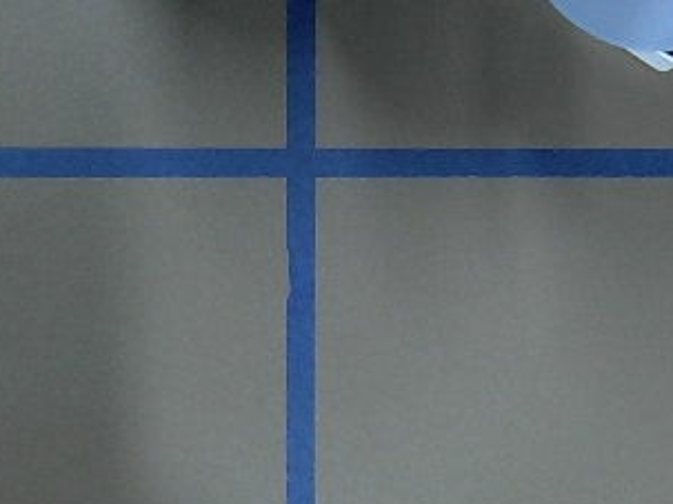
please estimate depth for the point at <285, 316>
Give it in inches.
It's about 13.9 inches away.

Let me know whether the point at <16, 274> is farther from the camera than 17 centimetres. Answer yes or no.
Yes.

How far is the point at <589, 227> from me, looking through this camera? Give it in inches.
Close to 14.2 inches.

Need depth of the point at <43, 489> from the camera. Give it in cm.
Roughly 34.8 centimetres.

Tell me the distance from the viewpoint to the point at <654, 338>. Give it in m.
That's 0.360 metres.

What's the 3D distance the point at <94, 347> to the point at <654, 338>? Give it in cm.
Roughly 19.4 centimetres.

